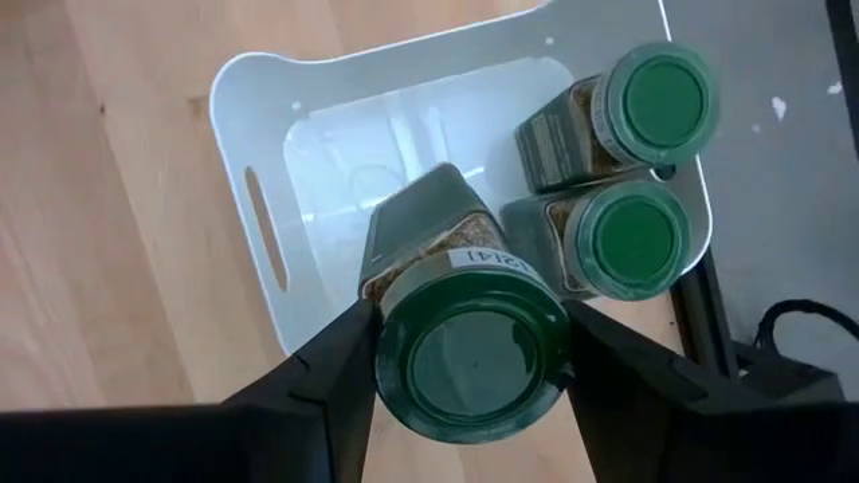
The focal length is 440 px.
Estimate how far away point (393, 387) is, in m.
0.09
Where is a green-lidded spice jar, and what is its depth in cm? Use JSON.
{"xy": [473, 349], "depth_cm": 9.1}
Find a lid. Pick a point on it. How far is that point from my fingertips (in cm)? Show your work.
Where the fingertips would meet: pixel (476, 317), depth ≈ 10.9 cm
Lid: pixel (663, 93), depth ≈ 15.7 cm
Ahead = object depth - fingertip depth = 15.7 - 10.9 = 4.8 cm
Right of the fingertips ≈ 7.3 cm
Down from the fingertips ≈ -7.3 cm
Straight-line distance = sqrt(ahead^2 + right^2 + down^2) = sqrt(4.8^2 + 7.3^2 + (-7.3)^2) = 11.4 cm
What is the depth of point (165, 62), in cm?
24.5
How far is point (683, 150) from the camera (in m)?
0.16
